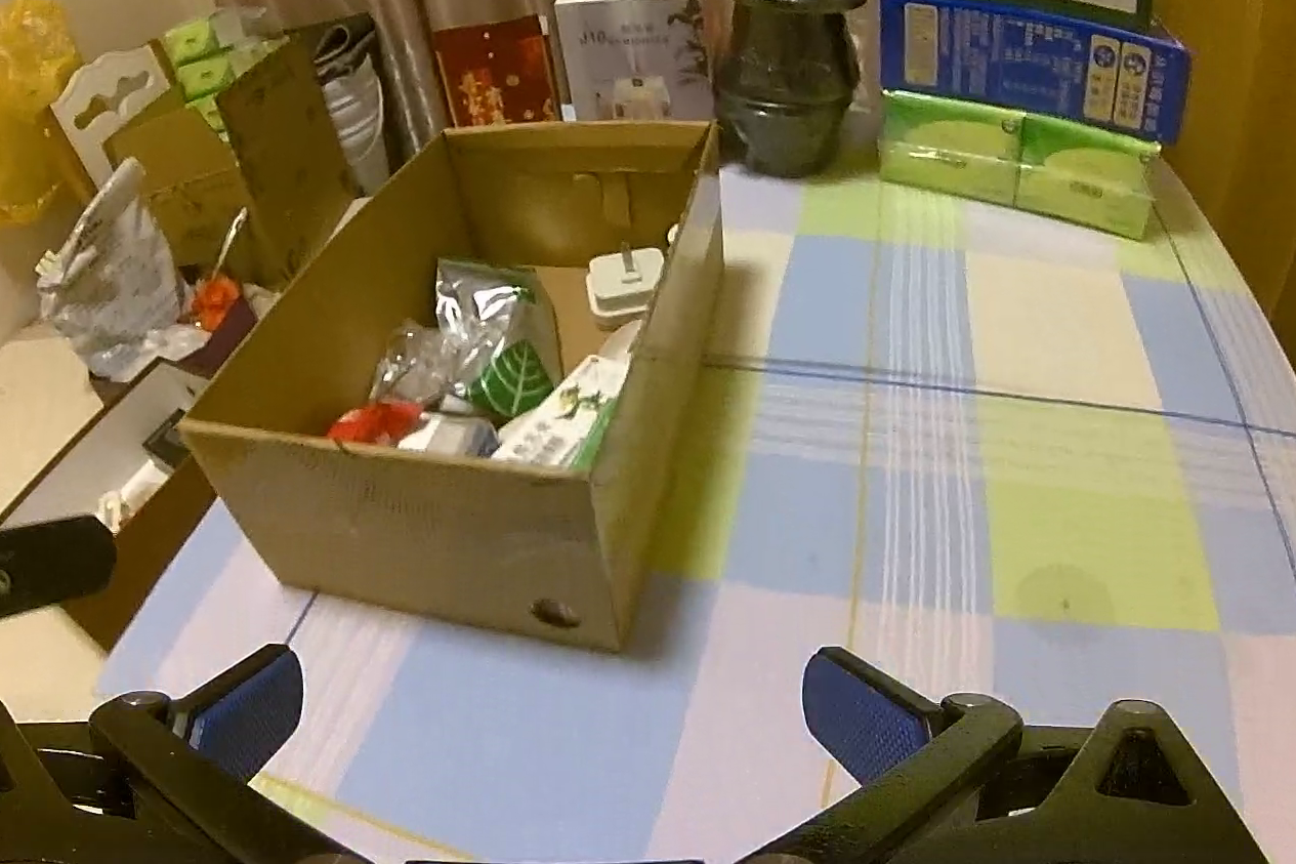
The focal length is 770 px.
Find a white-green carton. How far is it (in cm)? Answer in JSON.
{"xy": [559, 426], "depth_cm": 41.4}
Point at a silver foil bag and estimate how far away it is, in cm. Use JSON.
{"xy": [479, 300], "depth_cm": 52.6}
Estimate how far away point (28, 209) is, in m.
1.235
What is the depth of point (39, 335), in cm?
136.5
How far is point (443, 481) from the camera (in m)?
0.302
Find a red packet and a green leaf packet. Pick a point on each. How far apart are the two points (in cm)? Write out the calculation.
Red packet: at (375, 421), depth ~ 44.4 cm
Green leaf packet: at (517, 380), depth ~ 47.2 cm
Gap across the image ~ 8.7 cm
Depth gap = 47.2 - 44.4 = 2.8 cm
Straight-line distance = sqrt(gap across the image**2 + depth gap**2) = sqrt(8.7**2 + 2.8**2) = 9.1 cm
